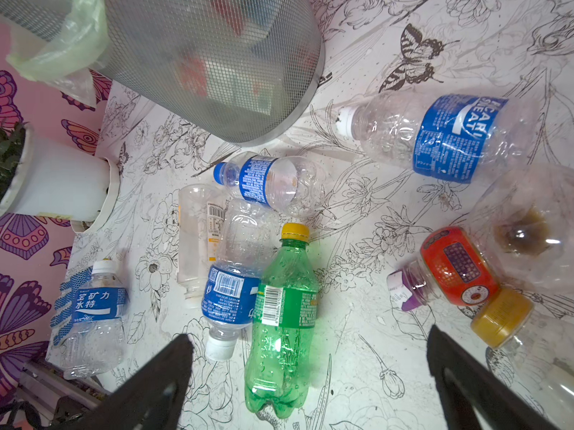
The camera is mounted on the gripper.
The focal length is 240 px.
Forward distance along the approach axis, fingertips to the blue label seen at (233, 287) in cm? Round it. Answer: Measured along the approach axis, the fingertips are short of the blue label seen at (233, 287) by 13 cm.
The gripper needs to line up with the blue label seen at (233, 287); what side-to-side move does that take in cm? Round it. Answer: Measured left/right from the fingertips, the blue label seen at (233, 287) sits 8 cm to the left.
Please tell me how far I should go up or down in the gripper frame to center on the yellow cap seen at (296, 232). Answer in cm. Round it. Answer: In the end effector's frame, the vertical correction needed to align with the yellow cap seen at (296, 232) is 4 cm down.
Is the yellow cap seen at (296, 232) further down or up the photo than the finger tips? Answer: In the photo, the yellow cap seen at (296, 232) appears further up.
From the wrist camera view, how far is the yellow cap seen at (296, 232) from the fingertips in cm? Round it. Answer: The yellow cap seen at (296, 232) sits 16 cm from the gripper's fingertips.
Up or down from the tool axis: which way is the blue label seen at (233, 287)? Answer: For pointing at the blue label seen at (233, 287), the required vertical shift in the gripper's frame is down.
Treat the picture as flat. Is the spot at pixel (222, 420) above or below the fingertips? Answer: The spot at pixel (222, 420) appears below the fingertips in the picture.
